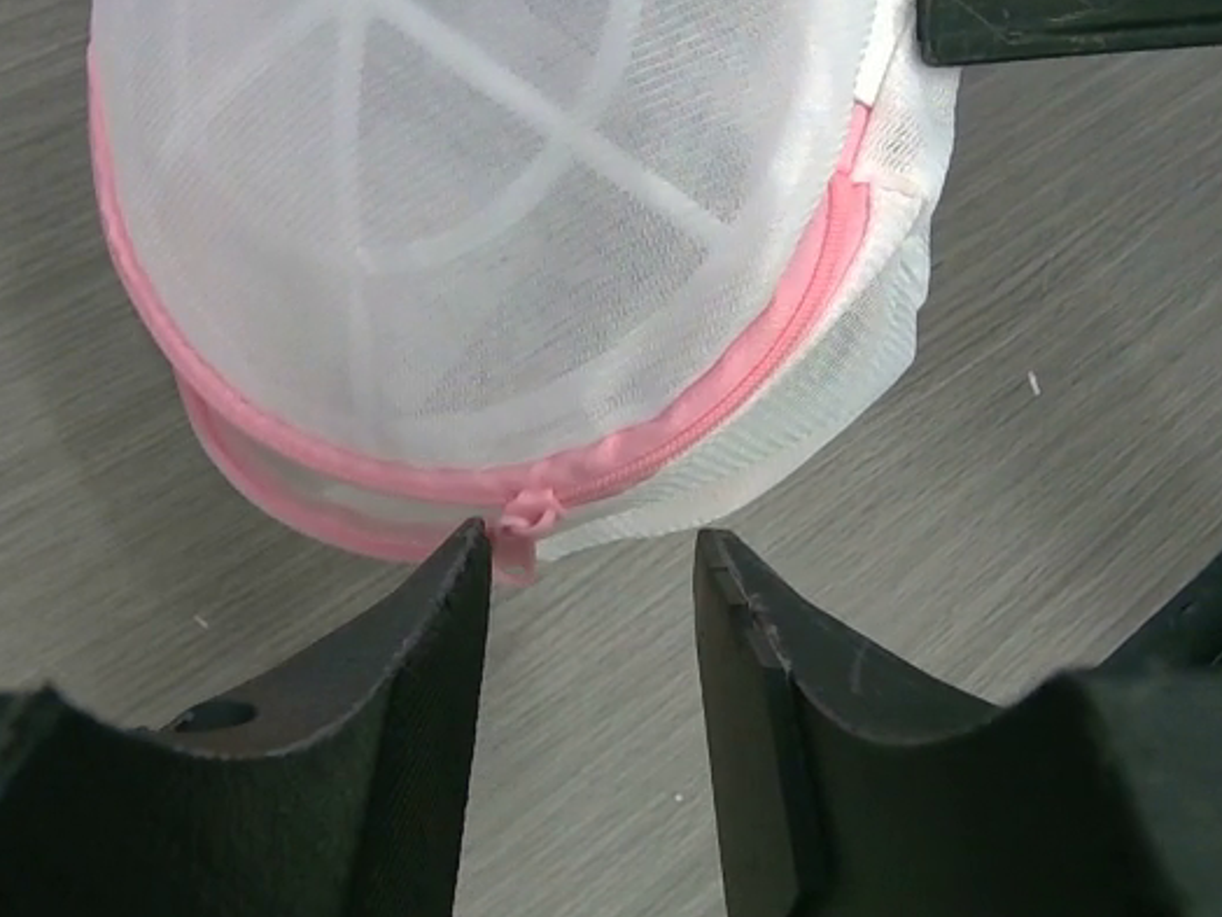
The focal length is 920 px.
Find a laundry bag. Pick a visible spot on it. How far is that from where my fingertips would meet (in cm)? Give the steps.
Where the fingertips would meet: at (599, 542), depth ≈ 14.9 cm
Laundry bag: at (516, 180), depth ≈ 14.2 cm
Forward = object depth − fingertip depth = 14.2 − 14.9 = -0.7 cm
Right of the fingertips ≈ -1.3 cm
Down from the fingertips ≈ -5.7 cm
Straight-line distance = √(forward² + right² + down²) = √((-0.7)² + (-1.3)² + (-5.7)²) = 5.9 cm
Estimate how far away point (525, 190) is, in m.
0.142
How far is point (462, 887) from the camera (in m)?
0.249
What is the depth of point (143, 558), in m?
0.237
